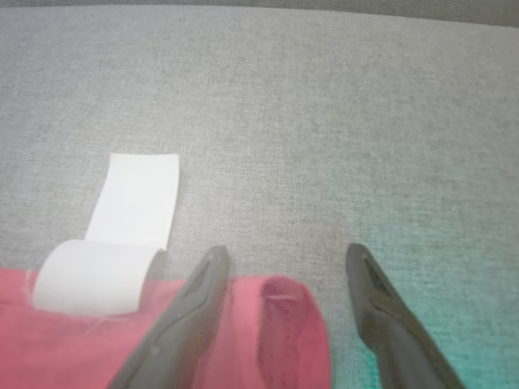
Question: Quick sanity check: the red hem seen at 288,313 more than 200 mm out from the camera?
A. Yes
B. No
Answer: B. No

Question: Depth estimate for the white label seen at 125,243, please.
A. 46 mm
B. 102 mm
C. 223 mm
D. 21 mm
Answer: B. 102 mm

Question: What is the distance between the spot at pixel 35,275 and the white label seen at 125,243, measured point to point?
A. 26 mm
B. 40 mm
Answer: A. 26 mm

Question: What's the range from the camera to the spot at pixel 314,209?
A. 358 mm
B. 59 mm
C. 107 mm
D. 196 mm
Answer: C. 107 mm

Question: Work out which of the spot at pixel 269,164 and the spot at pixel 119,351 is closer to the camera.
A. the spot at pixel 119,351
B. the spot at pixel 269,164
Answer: A. the spot at pixel 119,351

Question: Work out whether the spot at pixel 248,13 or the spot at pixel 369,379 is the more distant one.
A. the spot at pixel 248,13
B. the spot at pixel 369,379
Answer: A. the spot at pixel 248,13

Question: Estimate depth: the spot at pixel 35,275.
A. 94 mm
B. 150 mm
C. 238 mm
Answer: A. 94 mm

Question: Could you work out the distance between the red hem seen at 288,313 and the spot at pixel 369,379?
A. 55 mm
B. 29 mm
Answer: B. 29 mm

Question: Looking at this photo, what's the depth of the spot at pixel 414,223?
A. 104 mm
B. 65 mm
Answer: A. 104 mm

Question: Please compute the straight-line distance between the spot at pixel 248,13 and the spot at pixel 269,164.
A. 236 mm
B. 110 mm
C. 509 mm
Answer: B. 110 mm

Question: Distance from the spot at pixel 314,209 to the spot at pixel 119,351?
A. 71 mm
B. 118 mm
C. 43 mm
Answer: A. 71 mm

